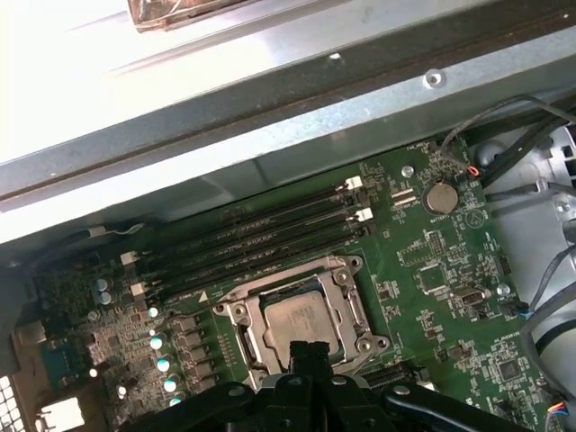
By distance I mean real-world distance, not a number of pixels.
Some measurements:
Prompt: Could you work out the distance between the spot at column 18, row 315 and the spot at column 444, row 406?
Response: ~208 mm

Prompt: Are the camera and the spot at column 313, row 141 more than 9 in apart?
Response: Nope

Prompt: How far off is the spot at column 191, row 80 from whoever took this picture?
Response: ~264 mm

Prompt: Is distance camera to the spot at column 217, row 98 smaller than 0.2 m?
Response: Yep

